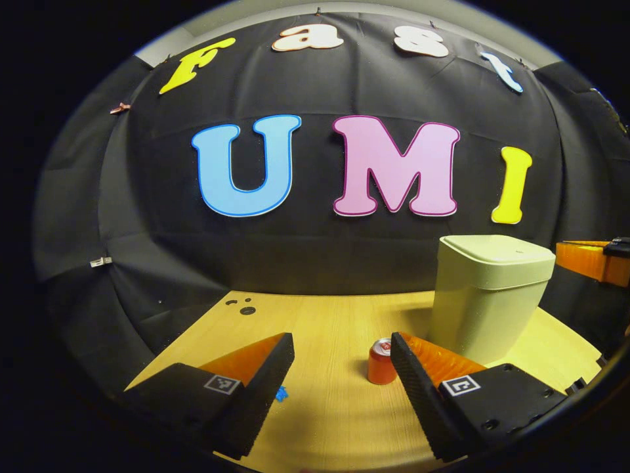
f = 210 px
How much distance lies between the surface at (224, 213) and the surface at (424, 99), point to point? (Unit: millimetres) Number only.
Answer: 694
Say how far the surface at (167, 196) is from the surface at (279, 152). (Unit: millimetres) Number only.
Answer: 419
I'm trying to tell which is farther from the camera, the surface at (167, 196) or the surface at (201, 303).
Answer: surface at (201, 303)
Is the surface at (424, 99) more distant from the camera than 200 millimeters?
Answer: Yes
